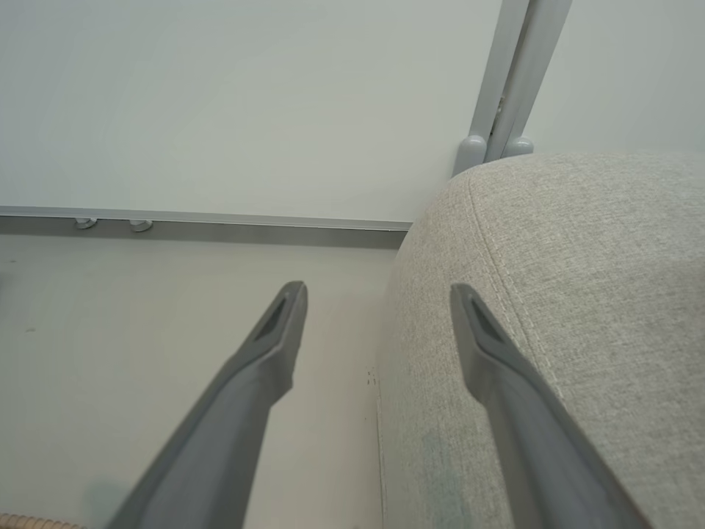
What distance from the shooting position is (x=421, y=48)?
0.406 m

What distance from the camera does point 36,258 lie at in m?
0.590

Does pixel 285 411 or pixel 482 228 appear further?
pixel 285 411

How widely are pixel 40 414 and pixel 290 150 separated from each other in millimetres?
435

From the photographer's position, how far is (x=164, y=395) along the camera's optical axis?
1.410 ft

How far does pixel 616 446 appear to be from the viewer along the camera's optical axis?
0.351 ft

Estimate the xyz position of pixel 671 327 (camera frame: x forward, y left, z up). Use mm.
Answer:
(125, -116, -23)

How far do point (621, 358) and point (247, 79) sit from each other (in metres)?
0.460

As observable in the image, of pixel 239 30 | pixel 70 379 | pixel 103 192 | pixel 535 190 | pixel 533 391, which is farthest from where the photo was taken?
pixel 103 192

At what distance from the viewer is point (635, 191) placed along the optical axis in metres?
0.181

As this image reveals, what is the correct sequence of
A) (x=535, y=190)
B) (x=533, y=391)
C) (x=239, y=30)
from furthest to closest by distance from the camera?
1. (x=239, y=30)
2. (x=535, y=190)
3. (x=533, y=391)

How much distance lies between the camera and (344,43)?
1.328 feet

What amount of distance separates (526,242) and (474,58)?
1.114 feet

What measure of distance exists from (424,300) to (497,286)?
0.050 m

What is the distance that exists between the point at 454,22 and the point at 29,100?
0.530 metres

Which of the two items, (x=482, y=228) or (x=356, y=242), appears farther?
(x=356, y=242)

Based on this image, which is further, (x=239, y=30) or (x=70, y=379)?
(x=70, y=379)

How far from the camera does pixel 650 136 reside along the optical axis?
46.6 centimetres

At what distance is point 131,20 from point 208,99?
0.351 feet

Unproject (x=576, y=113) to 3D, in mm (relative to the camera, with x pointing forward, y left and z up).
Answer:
(449, -290, 196)

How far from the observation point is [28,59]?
41.5cm

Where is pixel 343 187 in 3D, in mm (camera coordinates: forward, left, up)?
(533, 13, 114)

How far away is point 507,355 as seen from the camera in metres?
0.081
